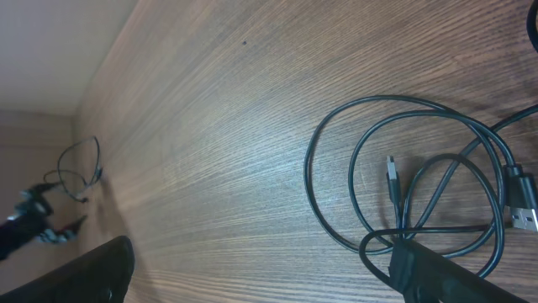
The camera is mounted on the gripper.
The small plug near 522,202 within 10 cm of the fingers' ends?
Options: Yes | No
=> No
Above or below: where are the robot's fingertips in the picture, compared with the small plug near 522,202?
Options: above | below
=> below
